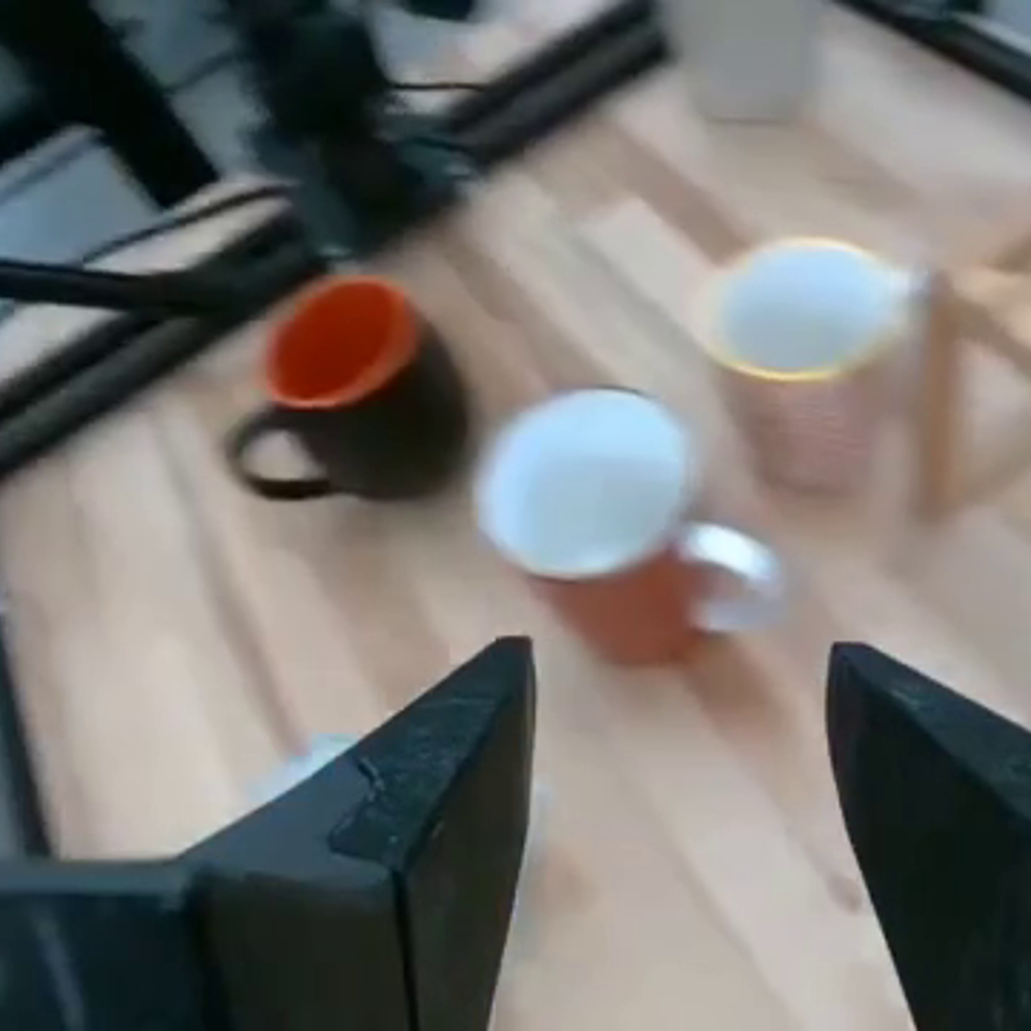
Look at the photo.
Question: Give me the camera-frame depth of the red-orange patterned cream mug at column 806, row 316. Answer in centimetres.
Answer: around 43.4 cm

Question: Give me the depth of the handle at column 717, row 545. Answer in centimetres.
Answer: around 37.5 cm

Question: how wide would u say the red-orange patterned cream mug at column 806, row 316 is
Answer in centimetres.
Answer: around 9.1 cm

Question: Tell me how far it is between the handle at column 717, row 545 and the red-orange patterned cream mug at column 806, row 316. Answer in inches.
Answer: around 5.2 in

